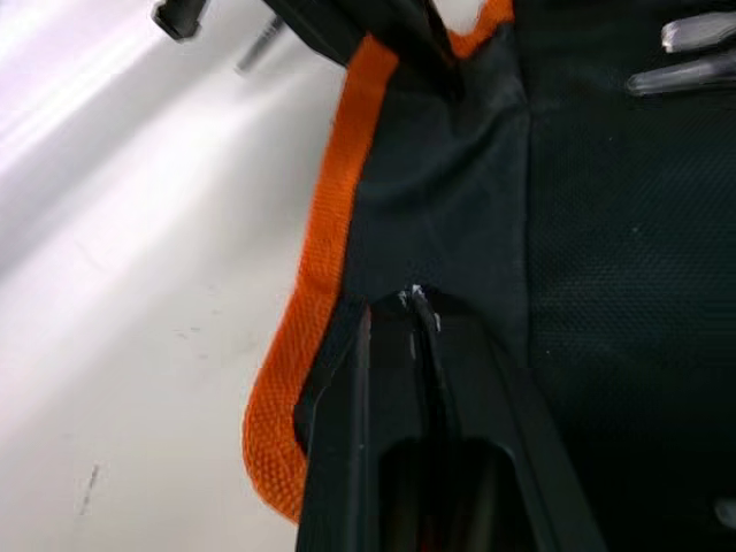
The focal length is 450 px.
1. Estimate the camera's range to the surface at (412, 31). Answer in metres.
0.121 metres
2. From where this photo was taken, how far away is the surface at (575, 194) in metres?
0.099 metres
3. What's the depth to the surface at (409, 358) in metres?
0.070 metres
4. Give me the range from the camera to the surface at (432, 84). Answer in metres.
0.128 metres
5. What distance is the surface at (505, 63) from the camera at in metres?
0.123 metres
6. How far do you reckon the surface at (649, 342) is from the surface at (575, 194) in metres?
0.035 metres
